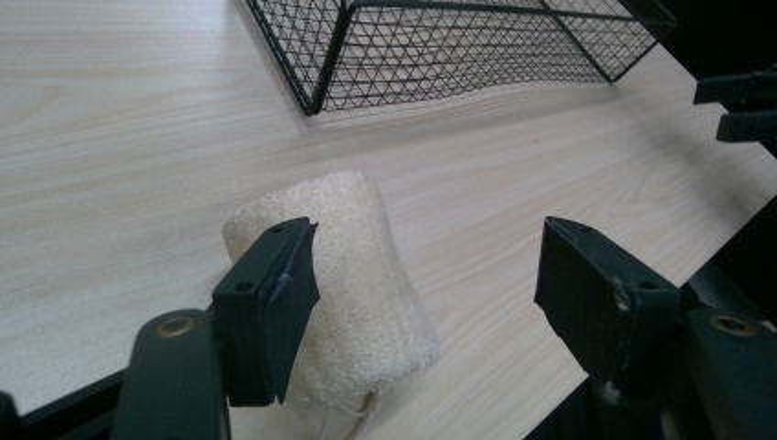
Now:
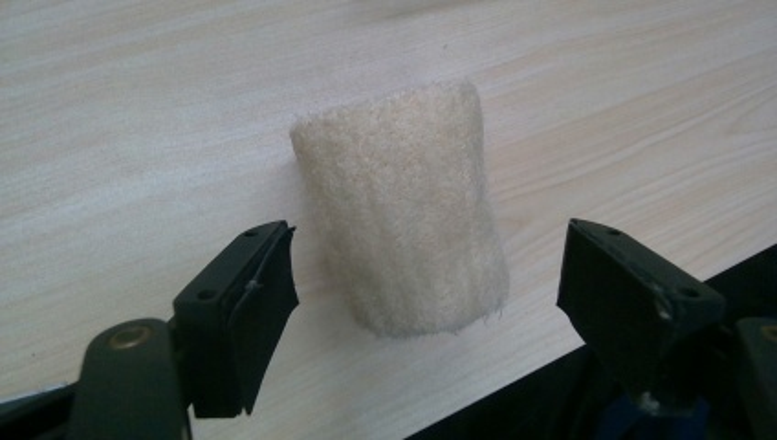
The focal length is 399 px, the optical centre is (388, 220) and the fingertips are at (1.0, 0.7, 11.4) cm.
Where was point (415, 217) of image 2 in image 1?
[340, 270]
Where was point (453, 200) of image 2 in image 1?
[370, 255]
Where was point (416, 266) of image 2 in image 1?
[346, 313]
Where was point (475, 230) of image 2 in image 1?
[394, 280]
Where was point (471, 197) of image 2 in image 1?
[386, 252]
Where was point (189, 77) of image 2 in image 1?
[124, 209]
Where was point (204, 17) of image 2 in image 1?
[144, 164]
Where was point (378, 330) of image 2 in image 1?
[316, 393]
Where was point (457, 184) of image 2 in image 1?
[371, 242]
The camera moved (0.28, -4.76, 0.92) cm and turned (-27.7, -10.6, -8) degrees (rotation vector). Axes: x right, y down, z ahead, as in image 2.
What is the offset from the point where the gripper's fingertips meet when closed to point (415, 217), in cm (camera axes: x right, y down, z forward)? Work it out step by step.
Match in image 1: (340, 270)
Lens distortion: small
Without the rotation = (340, 270) rotated by (27.7, 10.6, 8) degrees = (422, 68)
Disparity in y = 68 - 217 = -149 px
Pixels from centre = 68 - 220 = -152 px
Depth = (focal length × move down - pixels from centre × move ahead) / disparity = (399 × (-4.76) - (-152) × 0.92) / (-149) = (-1899.24 - (-139.84)) / (-149) = -1759.4 / (-149) = 11.8 cm
Right of the camera = (x - centre x) × depth / focal length = (415 - 388) × 11.8 / 399 = 0.8 cm
Down from the camera = (y - centre y) × depth / focal length = (217 - 220) × 11.8 / 399 = -0.1 cm
From the fingertips = (right, down, depth) - fingertips = (0.8, -0.1, 11.8) - (1.0, 0.7, 11.4) = (-0.2, -0.8, 0.4) cm
If I closed now, would that point be between the fingertips? maybe
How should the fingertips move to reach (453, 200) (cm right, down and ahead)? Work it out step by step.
Match in image 1: (370, 255)
Lens distortion: small
Without the rotation = (370, 255) rotated by (27.7, 10.6, 8) degrees = (456, 55)
Disparity in y = 55 - 200 = -145 px
Pixels from centre = 55 - 220 = -165 px
Depth = (focal length × move down - pixels from centre × move ahead) / disparity = (399 × (-4.76) - (-165) × 0.92) / (-145) = (-1899.24 - (-151.8)) / (-145) = -1747.44 / (-145) = 12.1 cm
Right of the camera = (x - centre x) × depth / focal length = (453 - 388) × 12.1 / 399 = 2.0 cm
Down from the camera = (y - centre y) × depth / focal length = (200 - 220) × 12.1 / 399 = -0.6 cm
From the fingertips = (right, down, depth) - fingertips = (2.0, -0.6, 12.1) - (1.0, 0.7, 11.4) = (1.0, -1.3, 0.7) cm
If I closed now, would that point be between the fingertips? maybe
